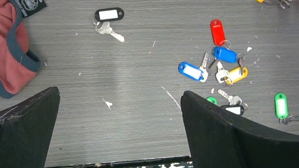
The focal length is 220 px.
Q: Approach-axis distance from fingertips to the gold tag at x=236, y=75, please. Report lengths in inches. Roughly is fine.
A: About 6 in.
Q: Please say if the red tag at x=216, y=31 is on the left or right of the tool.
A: Right.
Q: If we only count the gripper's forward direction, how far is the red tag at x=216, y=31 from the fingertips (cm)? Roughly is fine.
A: About 21 cm.
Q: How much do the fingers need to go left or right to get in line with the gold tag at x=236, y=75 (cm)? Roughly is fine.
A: Right 21 cm.
